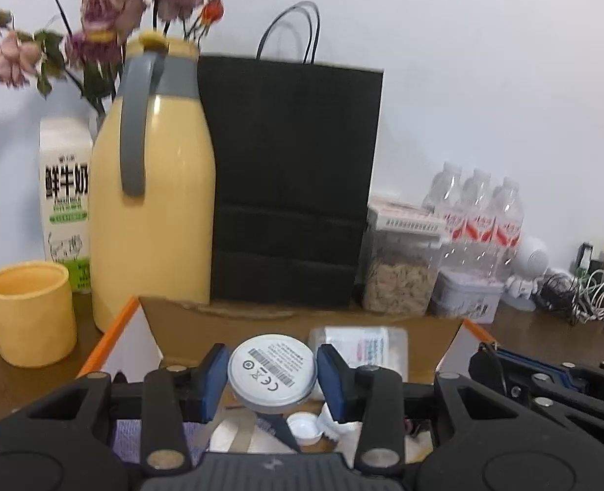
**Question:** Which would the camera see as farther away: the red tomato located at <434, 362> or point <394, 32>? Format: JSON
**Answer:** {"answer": null}

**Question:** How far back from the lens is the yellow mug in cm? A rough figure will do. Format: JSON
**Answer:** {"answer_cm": 26}

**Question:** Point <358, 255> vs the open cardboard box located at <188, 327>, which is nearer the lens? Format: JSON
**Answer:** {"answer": "open cardboard box located at <188, 327>"}

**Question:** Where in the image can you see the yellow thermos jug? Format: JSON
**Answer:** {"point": [151, 190]}

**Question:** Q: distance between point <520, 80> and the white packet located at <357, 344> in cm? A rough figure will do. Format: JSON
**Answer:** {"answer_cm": 60}

